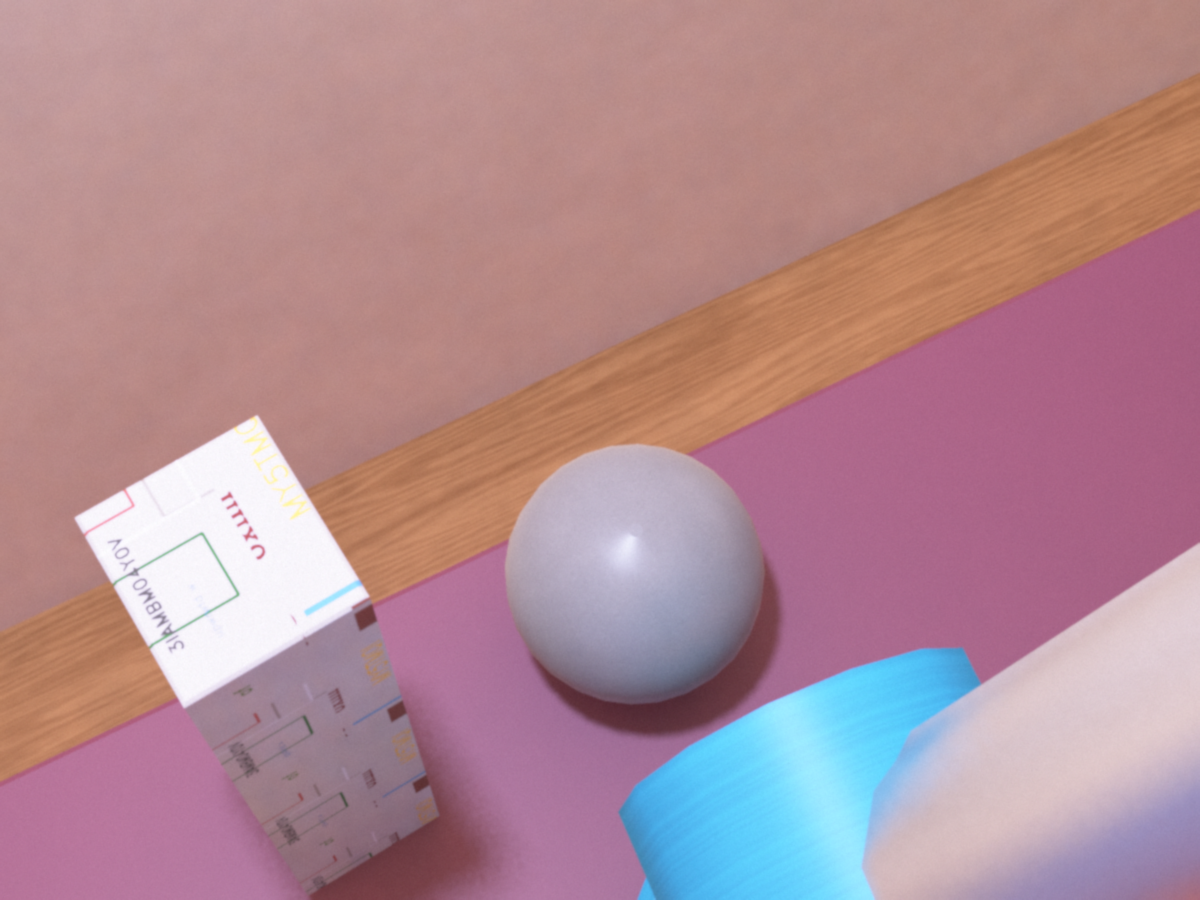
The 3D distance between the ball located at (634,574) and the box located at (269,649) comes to 5.9 inches.
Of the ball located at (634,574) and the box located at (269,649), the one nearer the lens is the box.
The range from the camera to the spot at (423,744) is 23.8 inches.
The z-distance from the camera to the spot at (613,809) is 23.5 inches.
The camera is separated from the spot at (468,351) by 52.6 inches.
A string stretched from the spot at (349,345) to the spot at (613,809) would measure 27.1 inches.
